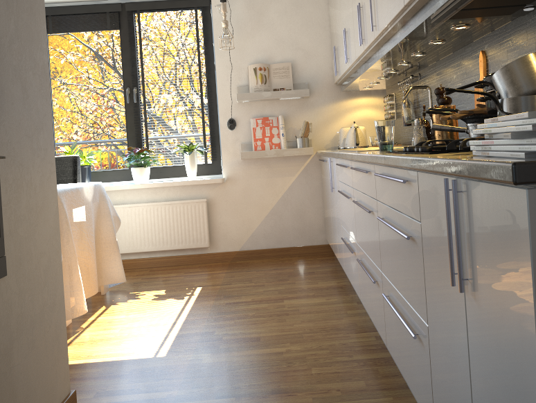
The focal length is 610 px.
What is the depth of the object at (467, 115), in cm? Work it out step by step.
Endpoints: (439, 114), (488, 114)
Physical span ≈ 17.2 cm
Apparent span = 488 - 439 = 49 px
Depth = focal length · physical span / apparent span = 610 · 17.2 / 49 = 214.1 cm
